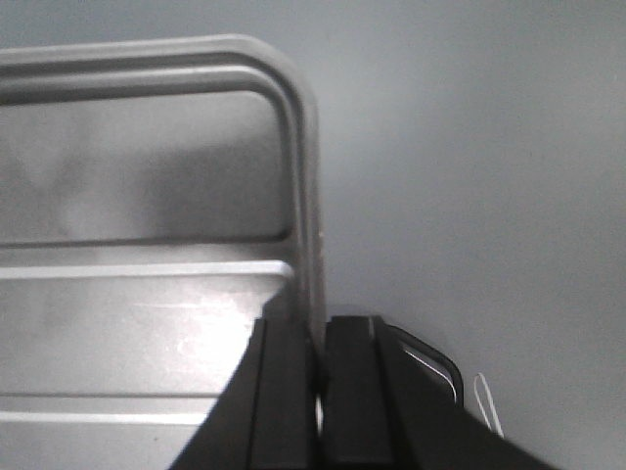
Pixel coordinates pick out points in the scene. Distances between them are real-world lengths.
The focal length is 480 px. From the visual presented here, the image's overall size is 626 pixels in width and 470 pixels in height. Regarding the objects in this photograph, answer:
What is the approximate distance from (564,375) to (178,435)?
1030mm

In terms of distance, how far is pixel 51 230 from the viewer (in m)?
0.137

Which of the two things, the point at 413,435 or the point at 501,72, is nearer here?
the point at 413,435

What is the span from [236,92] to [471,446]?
3.80 inches

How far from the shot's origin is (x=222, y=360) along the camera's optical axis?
0.466ft

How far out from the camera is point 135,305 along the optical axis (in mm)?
137

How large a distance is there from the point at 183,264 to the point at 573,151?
3.395ft

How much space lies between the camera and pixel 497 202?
0.985 metres

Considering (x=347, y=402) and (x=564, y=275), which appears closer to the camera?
(x=347, y=402)

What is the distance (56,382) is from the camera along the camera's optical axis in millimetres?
145

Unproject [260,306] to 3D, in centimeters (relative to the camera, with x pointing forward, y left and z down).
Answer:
(13.6, 1.5, 2.5)

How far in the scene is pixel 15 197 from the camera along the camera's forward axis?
139 millimetres

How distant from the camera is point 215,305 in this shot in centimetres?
13.6

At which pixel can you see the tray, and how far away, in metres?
(137, 314), 0.138 metres

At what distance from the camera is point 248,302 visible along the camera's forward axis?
0.444ft

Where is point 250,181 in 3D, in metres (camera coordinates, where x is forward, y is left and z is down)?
(0.131, 0.017, -0.010)

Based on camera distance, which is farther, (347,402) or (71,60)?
(71,60)

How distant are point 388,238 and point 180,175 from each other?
2.939ft
